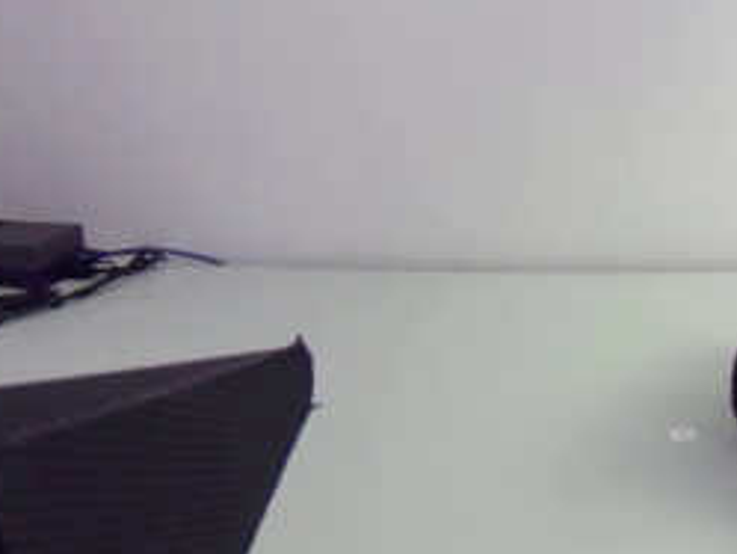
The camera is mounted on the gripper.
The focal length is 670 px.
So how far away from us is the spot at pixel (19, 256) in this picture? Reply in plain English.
About 75.6 cm.
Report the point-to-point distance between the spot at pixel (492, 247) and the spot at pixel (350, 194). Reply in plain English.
It comes to 18.5 cm.
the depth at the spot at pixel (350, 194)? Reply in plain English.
Depth: 81.7 cm.
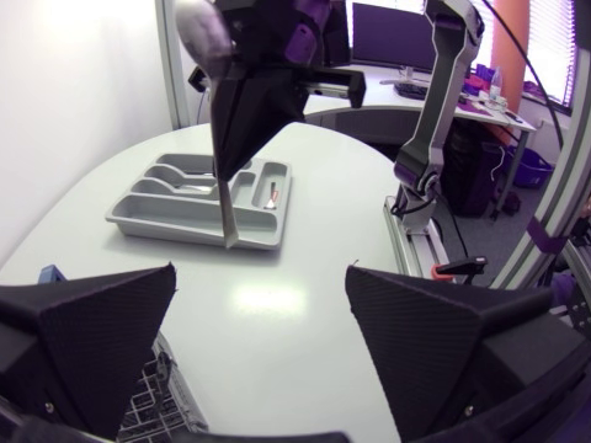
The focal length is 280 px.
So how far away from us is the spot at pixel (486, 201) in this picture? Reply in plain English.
About 160.8 cm.
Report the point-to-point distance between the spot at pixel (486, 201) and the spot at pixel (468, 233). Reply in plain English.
It comes to 28.8 cm.
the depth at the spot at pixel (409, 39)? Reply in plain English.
Depth: 138.1 cm.
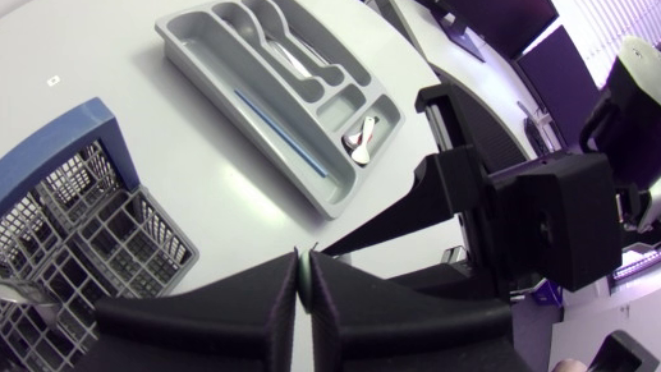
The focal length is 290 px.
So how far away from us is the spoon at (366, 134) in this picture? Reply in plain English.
About 47.3 cm.
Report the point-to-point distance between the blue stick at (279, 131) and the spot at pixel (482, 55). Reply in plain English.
It comes to 146.9 cm.
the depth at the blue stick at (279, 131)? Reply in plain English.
Depth: 39.2 cm.
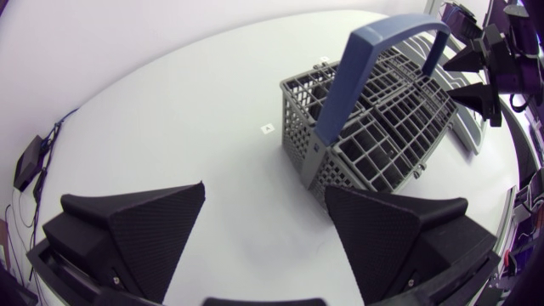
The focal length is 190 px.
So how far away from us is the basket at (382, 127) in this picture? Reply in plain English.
About 14.8 cm.
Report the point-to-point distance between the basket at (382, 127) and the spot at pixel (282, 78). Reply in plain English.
It comes to 25.3 cm.
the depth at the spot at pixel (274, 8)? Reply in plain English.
Depth: 52.5 cm.
